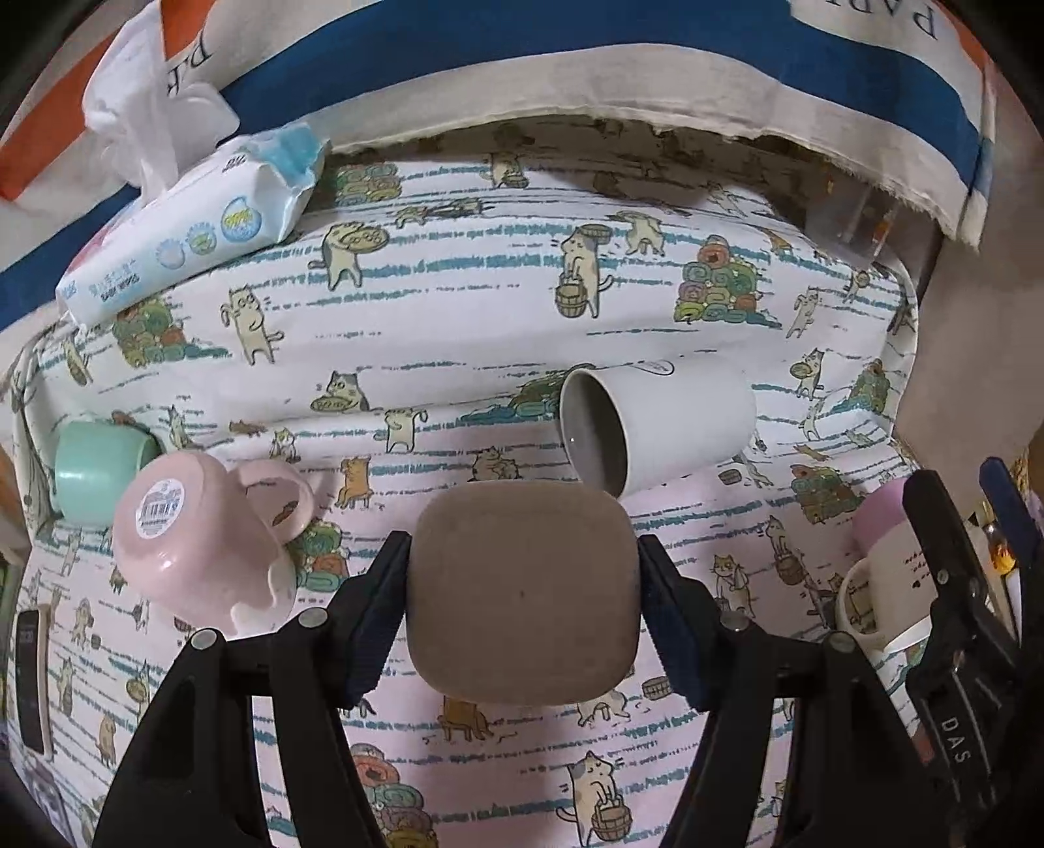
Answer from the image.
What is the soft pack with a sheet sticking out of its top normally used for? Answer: Wiping and cleaning
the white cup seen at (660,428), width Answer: approximately 6.3 centimetres
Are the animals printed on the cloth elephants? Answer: No, they are cats.
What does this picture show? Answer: A black gripper holds a brownish rounded-square object above a cat-print cloth, with several cups and a pack of wipes lying around it.
